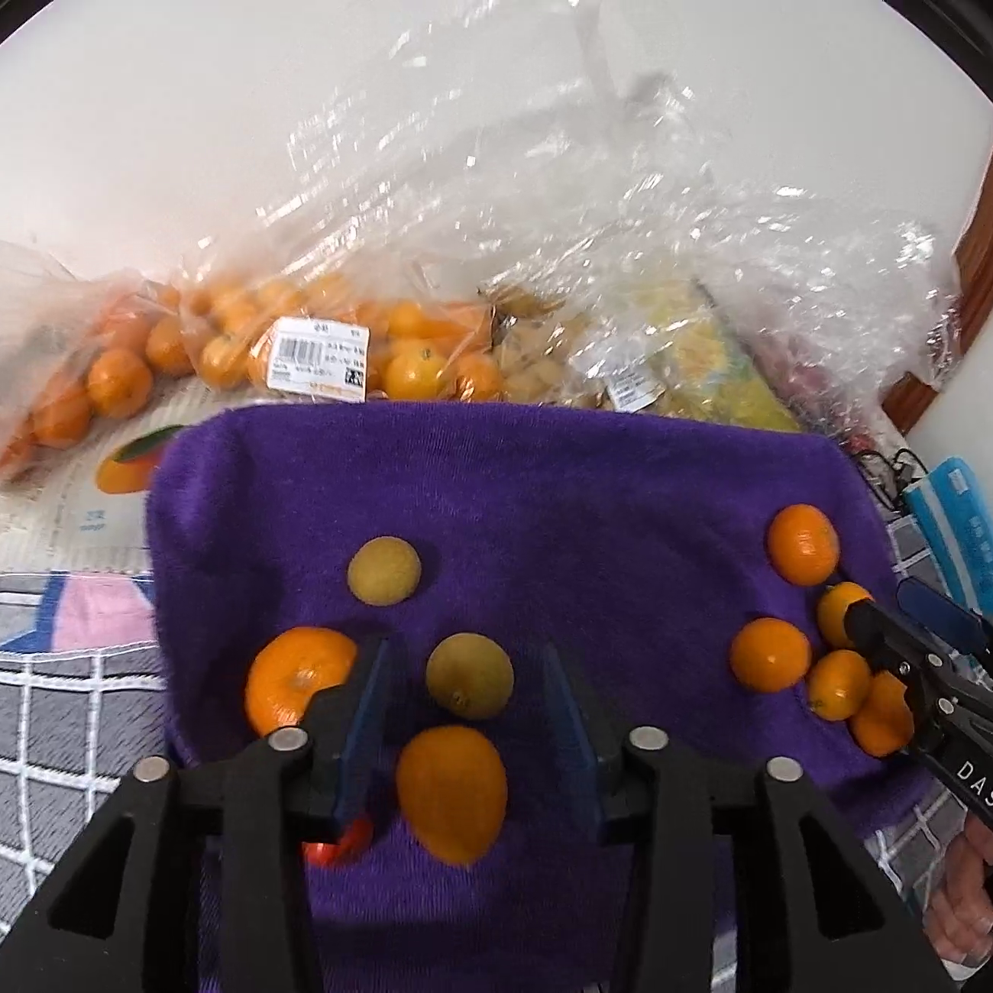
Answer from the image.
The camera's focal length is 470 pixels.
Does hugging the right side of the frame give less or more clearance from the mandarin near [300, 677] than hugging the left side?
More
Facing the camera, which way do I nudge the orange kumquat so it gets nearer the mandarin near [300, 677], my left or right?
Right
